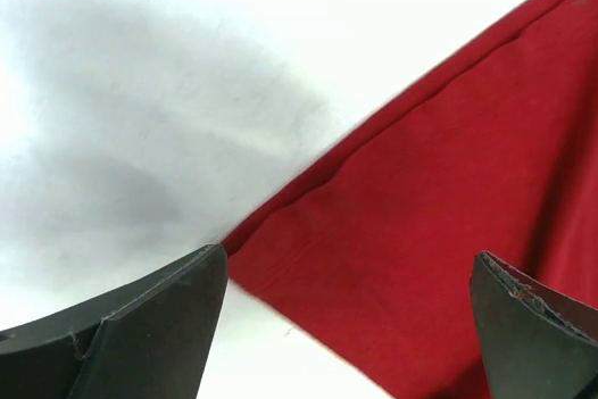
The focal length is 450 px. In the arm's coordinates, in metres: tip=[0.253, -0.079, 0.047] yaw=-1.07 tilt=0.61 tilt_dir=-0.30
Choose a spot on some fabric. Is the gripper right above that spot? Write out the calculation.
Fabric: pixel (562, 148)
Where the gripper would land: (314, 218)
Gap right in the image ~ 0.131 m
Gap up in the image ~ 0.009 m
Image right, in the arm's axes = (cos(yaw), sin(yaw)) = (cos(-1.07), sin(-1.07)) = (0.480, -0.877)
Image up, in the arm's axes = (-sin(yaw), cos(yaw)) = (0.877, 0.480)
Move = gap right * image right + gap up * image up = 0.131 * (0.480, -0.877) + 0.009 * (0.877, 0.480) = (0.071, -0.111) m
Target = tip + move = (0.253, -0.079) + (0.071, -0.111) = (0.324, -0.190) m
Distance to move = sqrt(0.071**2 + (-0.111)**2) = 0.132 m
Lined up (within 0.02 m)? 0.132 >= 0.02, so no
